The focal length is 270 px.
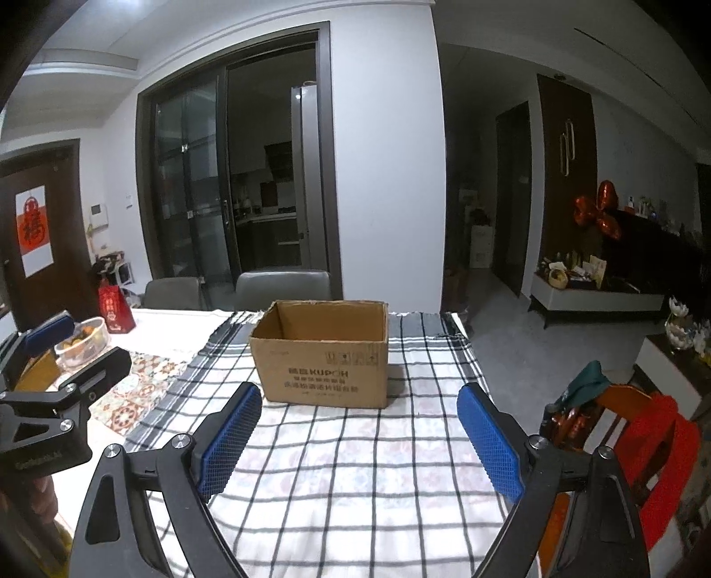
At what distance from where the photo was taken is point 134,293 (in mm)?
1699

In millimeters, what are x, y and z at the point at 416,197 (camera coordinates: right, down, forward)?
(304, -582, 1369)

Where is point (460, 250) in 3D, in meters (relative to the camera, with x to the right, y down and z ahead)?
(1.342, -0.742, 3.436)

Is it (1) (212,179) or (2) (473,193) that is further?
(2) (473,193)

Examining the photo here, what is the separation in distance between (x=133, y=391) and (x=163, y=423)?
184 mm

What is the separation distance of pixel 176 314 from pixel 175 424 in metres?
0.612

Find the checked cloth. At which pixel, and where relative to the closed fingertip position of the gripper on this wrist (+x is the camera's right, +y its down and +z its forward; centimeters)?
[356,467], offset (-0.7, 20.7, 23.4)

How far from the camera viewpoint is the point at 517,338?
190.3 centimetres

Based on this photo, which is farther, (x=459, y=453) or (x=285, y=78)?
(x=285, y=78)

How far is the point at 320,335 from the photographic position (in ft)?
1.906

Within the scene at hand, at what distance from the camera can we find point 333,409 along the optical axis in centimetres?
47.9

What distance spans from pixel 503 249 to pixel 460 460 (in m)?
3.200

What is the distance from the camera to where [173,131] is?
1.339 metres

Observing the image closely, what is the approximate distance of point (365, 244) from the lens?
1.514 m

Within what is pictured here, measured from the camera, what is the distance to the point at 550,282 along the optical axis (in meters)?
1.865

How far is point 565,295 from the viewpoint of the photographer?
1825mm

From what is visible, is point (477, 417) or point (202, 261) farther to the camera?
point (202, 261)

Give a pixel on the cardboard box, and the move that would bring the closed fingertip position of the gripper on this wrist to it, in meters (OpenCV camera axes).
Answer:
(322, 371), offset (-0.062, 0.072, 0.313)

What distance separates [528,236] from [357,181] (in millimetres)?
1953
